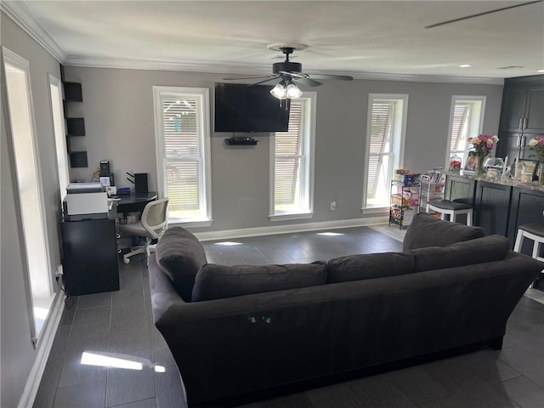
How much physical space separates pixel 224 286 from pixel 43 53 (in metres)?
2.81

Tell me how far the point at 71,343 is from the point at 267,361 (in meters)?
1.66

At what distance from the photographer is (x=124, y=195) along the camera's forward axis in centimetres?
480

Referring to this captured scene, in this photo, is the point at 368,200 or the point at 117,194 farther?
the point at 368,200

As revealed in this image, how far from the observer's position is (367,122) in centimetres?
603

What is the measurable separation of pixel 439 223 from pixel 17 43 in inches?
134

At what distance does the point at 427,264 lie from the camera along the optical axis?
2.52m

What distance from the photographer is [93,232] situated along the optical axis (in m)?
3.64

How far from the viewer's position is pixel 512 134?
6617mm

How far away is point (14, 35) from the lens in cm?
246

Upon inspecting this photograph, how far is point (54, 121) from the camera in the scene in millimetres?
4207

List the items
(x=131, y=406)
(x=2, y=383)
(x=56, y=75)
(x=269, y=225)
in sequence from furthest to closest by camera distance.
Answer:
(x=269, y=225) > (x=56, y=75) > (x=131, y=406) > (x=2, y=383)

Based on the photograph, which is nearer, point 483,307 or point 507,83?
point 483,307

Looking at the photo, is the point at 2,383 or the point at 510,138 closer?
the point at 2,383

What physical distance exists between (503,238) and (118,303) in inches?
130

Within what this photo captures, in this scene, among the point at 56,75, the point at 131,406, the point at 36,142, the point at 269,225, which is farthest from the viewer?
the point at 269,225

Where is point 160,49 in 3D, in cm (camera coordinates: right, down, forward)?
(-115, -159, 395)

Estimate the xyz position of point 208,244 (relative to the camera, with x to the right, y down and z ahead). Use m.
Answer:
(-0.87, 0.56, 5.30)

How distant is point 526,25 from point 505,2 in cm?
76

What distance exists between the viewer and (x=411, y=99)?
6.20 metres

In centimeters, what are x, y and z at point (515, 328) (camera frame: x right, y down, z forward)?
(201, 103, 318)

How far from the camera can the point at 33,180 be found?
291cm

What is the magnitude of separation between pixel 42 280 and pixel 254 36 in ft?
8.73
